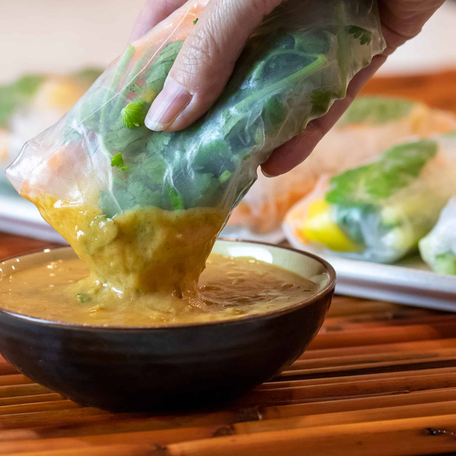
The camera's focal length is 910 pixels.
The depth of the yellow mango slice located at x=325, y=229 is 0.39 meters.
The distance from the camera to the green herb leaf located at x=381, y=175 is 0.41 meters.
